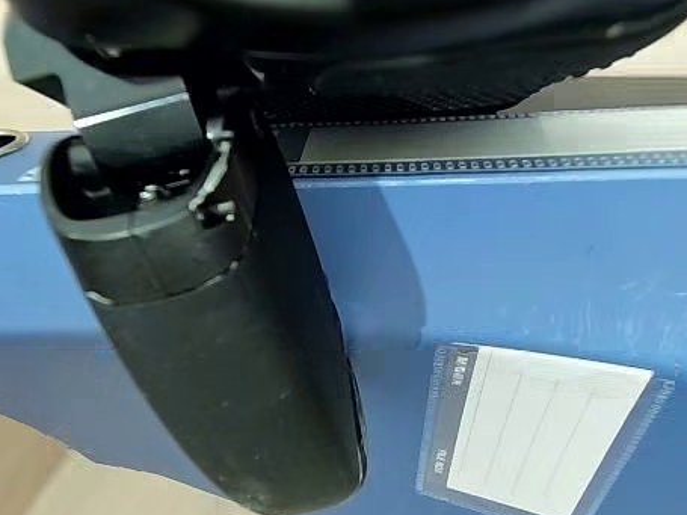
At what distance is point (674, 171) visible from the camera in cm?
6.6

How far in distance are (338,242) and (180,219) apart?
0.034 m

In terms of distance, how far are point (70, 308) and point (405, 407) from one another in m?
0.084

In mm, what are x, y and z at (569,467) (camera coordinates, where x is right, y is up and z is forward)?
(57, -53, 119)

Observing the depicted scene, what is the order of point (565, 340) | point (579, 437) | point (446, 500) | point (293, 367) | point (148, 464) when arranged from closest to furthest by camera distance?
point (293, 367) < point (565, 340) < point (579, 437) < point (446, 500) < point (148, 464)

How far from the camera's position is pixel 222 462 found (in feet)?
0.239

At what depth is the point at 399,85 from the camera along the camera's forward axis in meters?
0.064

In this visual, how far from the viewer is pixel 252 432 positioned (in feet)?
0.224

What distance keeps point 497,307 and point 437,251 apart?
1.7 cm

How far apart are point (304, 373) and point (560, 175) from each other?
4.9cm

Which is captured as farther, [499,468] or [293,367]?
[499,468]

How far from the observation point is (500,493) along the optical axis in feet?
0.438

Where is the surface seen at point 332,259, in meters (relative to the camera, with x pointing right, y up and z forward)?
(-0.002, 0.000, 0.081)

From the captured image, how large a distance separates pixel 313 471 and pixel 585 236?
0.059 meters

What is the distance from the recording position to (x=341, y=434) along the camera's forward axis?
0.260 ft

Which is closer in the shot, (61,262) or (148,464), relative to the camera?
(61,262)

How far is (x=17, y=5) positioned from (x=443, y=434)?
0.117 meters

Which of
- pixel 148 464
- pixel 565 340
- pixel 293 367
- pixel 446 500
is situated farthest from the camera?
pixel 148 464

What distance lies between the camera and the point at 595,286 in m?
0.080

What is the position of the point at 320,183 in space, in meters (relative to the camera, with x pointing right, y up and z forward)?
(-0.004, 0.012, 0.074)

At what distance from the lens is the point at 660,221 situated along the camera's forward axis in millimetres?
71

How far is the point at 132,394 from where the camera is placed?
0.141 m

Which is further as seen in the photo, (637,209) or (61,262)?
(61,262)
